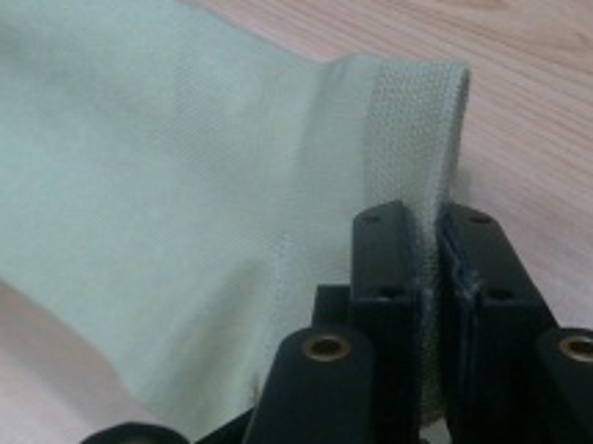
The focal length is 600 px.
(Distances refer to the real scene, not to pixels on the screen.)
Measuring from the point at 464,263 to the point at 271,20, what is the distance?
166mm

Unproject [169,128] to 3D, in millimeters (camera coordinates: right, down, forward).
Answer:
(-28, -21, 138)

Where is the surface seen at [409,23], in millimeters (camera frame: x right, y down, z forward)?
(42, -73, 216)

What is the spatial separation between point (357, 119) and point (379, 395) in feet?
0.188

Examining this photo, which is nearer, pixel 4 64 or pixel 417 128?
pixel 417 128

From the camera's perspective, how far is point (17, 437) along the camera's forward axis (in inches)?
6.84

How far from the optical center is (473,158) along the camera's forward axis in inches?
7.54

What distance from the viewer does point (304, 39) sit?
8.61 inches

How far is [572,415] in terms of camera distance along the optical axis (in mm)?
59

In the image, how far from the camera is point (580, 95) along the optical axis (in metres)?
0.196

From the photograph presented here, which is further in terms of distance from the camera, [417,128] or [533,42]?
[533,42]

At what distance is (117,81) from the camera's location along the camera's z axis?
14.2cm

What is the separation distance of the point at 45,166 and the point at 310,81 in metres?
0.068

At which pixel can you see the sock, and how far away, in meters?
(119, 147), 0.144 meters

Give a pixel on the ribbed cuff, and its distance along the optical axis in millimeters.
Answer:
[412, 106], 110 millimeters

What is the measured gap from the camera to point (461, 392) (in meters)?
0.077

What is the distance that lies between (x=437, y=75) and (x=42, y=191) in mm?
96

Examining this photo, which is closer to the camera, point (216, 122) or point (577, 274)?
point (216, 122)

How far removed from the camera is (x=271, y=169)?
0.125 m
